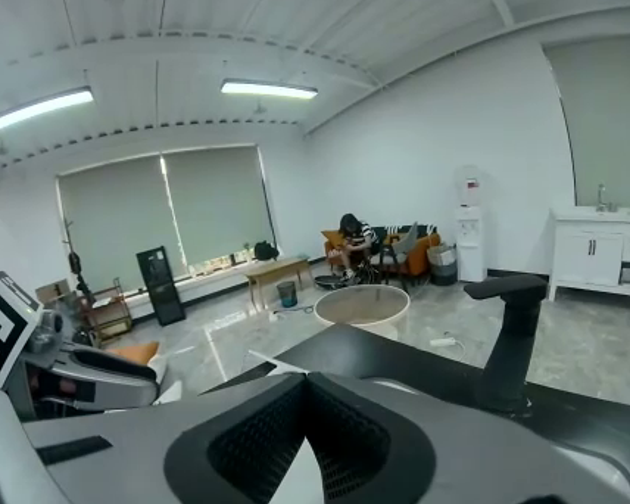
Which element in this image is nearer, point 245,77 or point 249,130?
point 245,77

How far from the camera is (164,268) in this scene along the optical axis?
98.21 inches

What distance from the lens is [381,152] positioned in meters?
3.079

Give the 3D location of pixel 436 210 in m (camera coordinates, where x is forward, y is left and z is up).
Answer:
(2.672, -1.573, 0.555)

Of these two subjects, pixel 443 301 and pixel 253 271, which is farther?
pixel 253 271

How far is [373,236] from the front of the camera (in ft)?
9.743

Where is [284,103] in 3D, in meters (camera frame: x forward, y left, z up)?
(3.143, 0.462, 2.335)

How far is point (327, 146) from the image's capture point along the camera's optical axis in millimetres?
3884

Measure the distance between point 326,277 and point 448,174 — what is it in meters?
2.069

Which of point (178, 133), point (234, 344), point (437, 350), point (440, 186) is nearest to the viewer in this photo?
point (437, 350)

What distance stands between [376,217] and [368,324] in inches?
105.88

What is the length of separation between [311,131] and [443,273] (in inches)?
137.62

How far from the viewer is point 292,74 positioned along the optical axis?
92.73 inches

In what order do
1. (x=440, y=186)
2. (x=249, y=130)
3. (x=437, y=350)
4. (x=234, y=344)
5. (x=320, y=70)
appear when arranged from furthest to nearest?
(x=249, y=130), (x=440, y=186), (x=320, y=70), (x=234, y=344), (x=437, y=350)

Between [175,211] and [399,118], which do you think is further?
[175,211]

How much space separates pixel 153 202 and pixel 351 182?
321.3 cm

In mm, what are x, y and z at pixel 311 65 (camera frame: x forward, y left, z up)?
(2084, 30, 2076)

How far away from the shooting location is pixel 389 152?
9.799ft

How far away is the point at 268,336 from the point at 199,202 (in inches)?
101.82

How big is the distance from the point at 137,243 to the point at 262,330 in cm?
254.0

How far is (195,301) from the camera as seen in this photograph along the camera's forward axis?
10.434ft

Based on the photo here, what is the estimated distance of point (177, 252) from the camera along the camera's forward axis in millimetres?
3234

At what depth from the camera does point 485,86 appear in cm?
177.1
